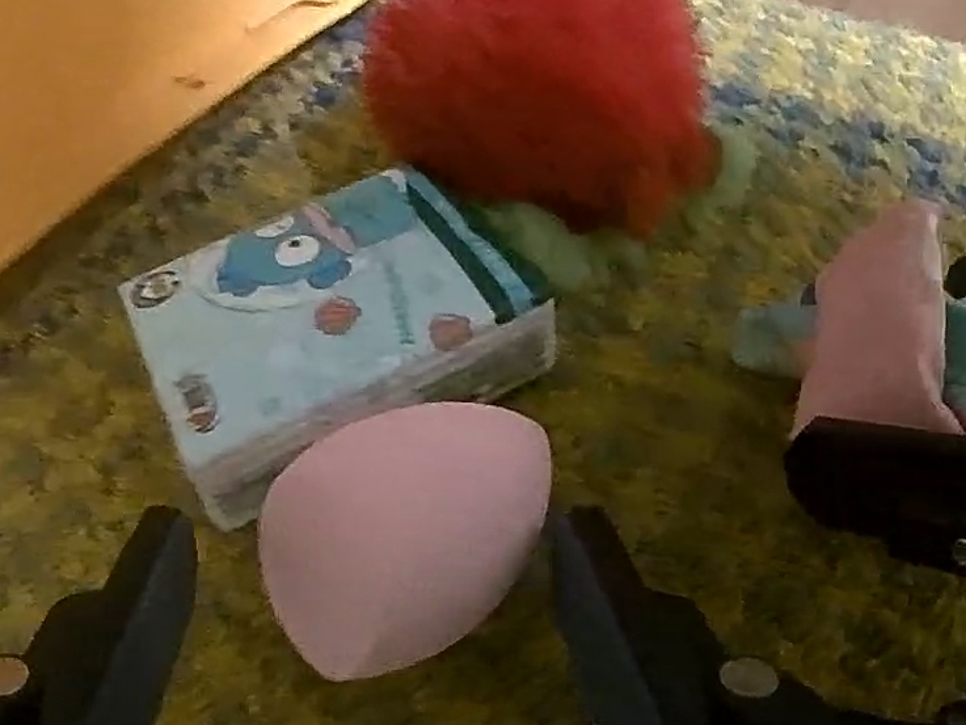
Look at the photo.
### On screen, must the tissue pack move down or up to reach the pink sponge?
Down

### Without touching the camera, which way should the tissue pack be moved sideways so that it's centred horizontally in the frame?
Right

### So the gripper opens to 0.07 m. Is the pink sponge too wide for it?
No

